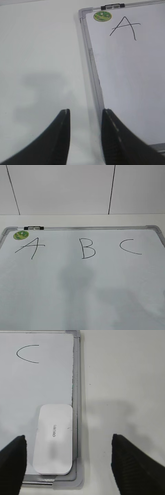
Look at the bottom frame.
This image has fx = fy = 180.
1. Relative to the gripper, how far over to the left or right is the eraser near (x=54, y=438)?
2.2 cm left.
2. Looking down the gripper's axis, how far ahead of the tips is the eraser near (x=54, y=438)?
Approx. 14.9 cm.
